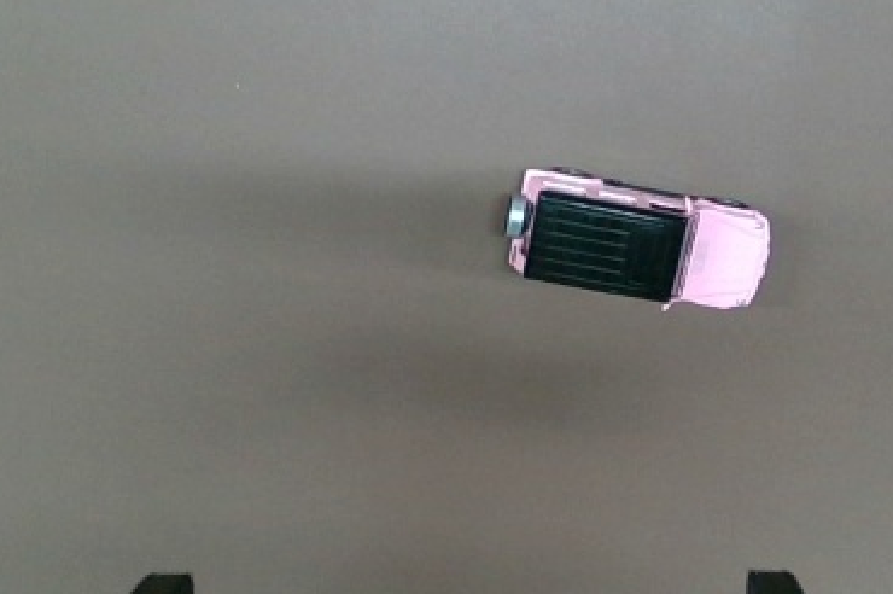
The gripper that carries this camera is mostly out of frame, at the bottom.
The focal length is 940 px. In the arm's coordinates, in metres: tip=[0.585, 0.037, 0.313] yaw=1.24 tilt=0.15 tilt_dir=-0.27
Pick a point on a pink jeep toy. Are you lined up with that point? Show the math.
Pink jeep toy: at (590, 233)
Going straight down, the gripper lands at: (503, 212)
Gap right in the image ≈ 0.040 m
Gap up in the image ≈ 0.000 m
Image right, in the arm's axes = (cos(yaw), sin(yaw)) = (cos(1.24), sin(1.24)) = (0.325, 0.946)
Image up, in the arm's axes = (-sin(yaw), cos(yaw)) = (-0.946, 0.325)
Move = gap right × image right + gap up × image up = 0.040 × (0.325, 0.946) + 0.000 × (-0.946, 0.325) = (0.013, 0.038) m
Target = tip + move = (0.585, 0.037) + (0.013, 0.038) = (0.598, 0.075) m
Length of the move = √(0.013² + 0.038²) = 0.040 m
Lined up (within 0.02 m)? 0.040 ≥ 0.02, so no
